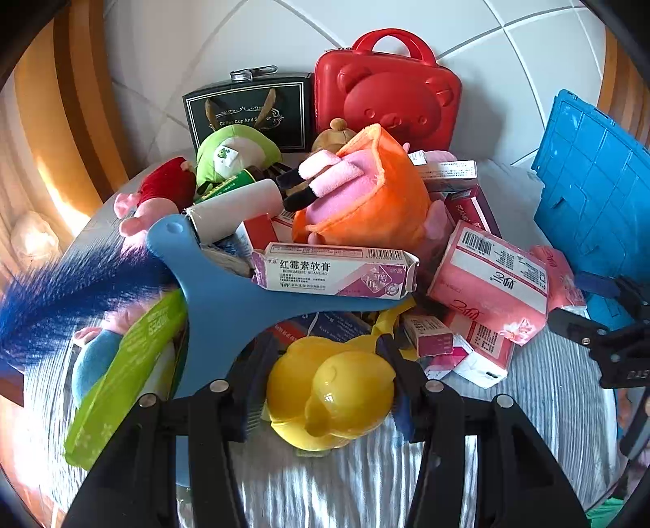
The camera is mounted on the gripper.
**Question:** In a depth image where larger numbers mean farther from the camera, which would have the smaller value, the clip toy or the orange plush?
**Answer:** The clip toy.

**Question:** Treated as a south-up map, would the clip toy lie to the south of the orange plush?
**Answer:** No.

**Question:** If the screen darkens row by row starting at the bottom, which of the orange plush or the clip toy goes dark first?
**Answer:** The clip toy.

